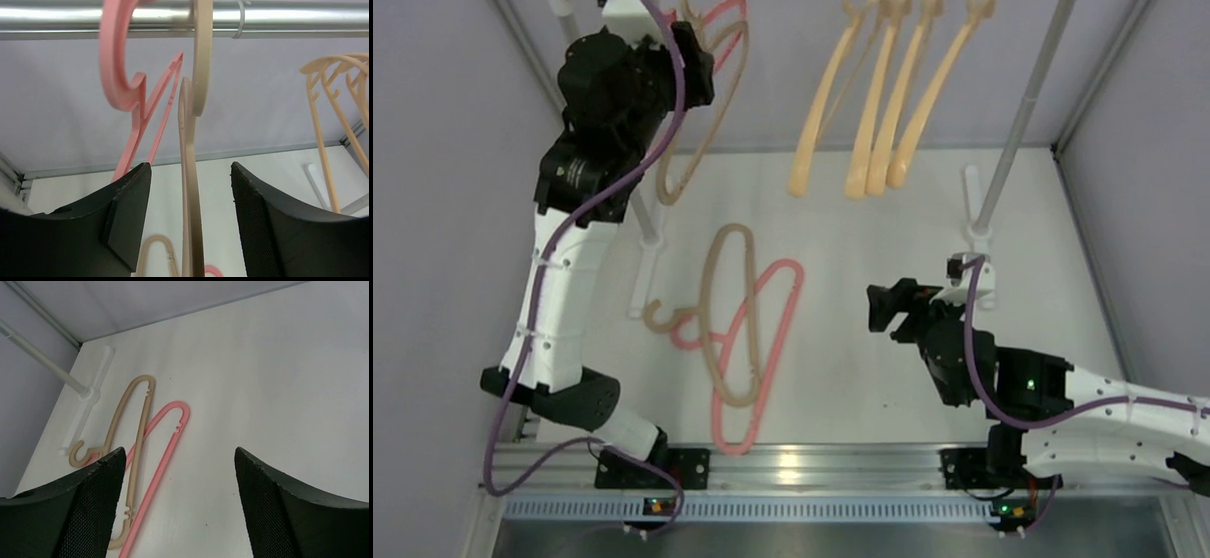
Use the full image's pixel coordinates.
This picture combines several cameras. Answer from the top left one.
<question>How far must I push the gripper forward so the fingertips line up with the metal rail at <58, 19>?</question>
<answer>Something like 3.2 centimeters.</answer>
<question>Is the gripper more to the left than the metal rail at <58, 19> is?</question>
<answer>Nope.</answer>
